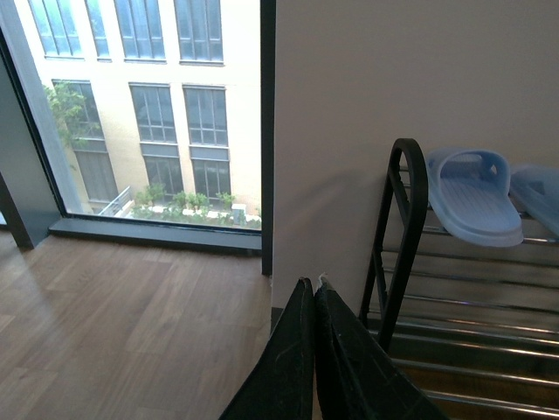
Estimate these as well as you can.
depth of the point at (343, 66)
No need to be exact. Somewhere near 20 in.
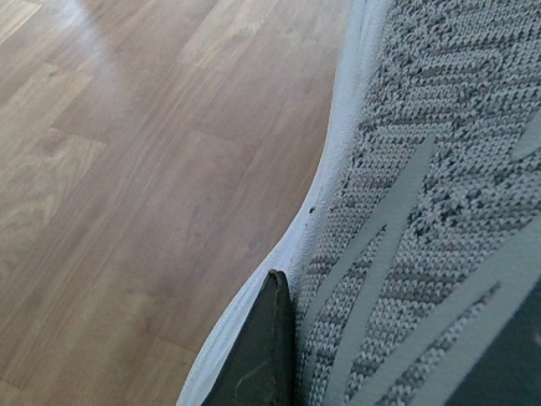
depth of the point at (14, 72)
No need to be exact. Somewhere near 34 in.
